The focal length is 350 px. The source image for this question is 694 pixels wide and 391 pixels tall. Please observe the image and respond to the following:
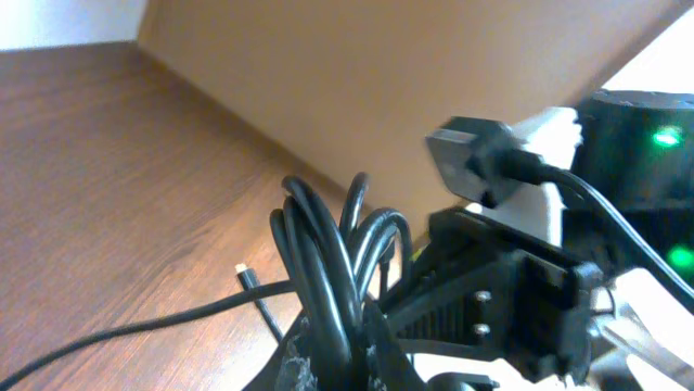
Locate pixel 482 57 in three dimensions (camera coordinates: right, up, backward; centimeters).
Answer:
(27.1, 28.1, -70.7)

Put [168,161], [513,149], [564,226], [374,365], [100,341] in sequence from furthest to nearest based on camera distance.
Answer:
[168,161]
[100,341]
[564,226]
[513,149]
[374,365]

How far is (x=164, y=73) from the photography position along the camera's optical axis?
78.3 cm

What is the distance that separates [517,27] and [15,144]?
32.54 inches

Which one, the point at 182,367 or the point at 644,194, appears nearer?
the point at 644,194

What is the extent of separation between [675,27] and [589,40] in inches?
5.44

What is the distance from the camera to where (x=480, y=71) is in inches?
28.32

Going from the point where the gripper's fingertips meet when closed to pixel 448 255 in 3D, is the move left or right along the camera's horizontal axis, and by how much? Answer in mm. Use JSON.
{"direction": "right", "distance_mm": 55}

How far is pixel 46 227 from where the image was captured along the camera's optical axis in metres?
0.389

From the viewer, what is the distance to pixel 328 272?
0.248 feet

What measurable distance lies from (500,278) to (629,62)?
0.749 m

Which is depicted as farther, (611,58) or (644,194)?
(611,58)

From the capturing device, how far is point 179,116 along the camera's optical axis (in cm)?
69.5

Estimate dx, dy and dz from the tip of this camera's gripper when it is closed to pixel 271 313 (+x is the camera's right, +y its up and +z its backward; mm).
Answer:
(-104, -127, -390)

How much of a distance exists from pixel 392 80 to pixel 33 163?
620 mm

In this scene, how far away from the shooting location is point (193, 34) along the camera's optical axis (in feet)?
2.572

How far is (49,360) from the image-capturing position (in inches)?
12.17

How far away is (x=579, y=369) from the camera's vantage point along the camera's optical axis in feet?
0.560

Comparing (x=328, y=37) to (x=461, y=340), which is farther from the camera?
(x=328, y=37)

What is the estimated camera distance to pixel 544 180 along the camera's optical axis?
0.551ft

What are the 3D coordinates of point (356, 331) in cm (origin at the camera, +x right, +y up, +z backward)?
(0.2, -2.8, -7.4)

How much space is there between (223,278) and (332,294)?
0.451m

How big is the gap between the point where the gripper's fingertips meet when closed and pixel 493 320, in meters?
0.113

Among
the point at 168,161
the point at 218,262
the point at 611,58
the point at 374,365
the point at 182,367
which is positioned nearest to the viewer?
the point at 374,365

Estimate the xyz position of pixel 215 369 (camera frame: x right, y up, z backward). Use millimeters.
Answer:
(-146, -192, -387)

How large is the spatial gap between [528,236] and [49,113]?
0.639m

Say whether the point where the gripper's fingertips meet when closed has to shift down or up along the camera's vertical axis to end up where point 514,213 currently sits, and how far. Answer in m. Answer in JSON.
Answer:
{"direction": "up", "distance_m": 0.025}
